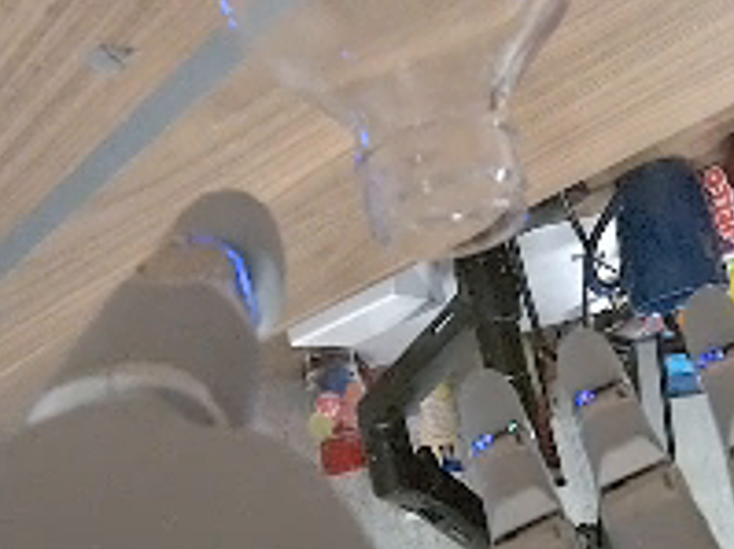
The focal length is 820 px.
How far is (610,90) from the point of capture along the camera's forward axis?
409mm

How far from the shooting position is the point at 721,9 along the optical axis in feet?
1.160

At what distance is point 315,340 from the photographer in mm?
781

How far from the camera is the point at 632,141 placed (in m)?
0.474

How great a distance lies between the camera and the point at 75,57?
0.327 meters

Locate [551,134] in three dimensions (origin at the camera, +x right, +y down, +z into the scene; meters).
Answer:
(0.103, -0.069, 0.447)

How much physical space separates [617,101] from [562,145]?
0.048 metres

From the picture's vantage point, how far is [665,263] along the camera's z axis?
613mm

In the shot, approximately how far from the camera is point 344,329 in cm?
75.4

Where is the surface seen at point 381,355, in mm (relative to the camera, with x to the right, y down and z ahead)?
(23, 87, 934)

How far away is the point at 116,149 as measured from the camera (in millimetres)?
394

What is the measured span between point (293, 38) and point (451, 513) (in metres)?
0.776

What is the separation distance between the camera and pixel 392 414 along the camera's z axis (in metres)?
0.792

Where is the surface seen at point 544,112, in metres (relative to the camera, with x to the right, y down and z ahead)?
(0.093, -0.075, 0.421)
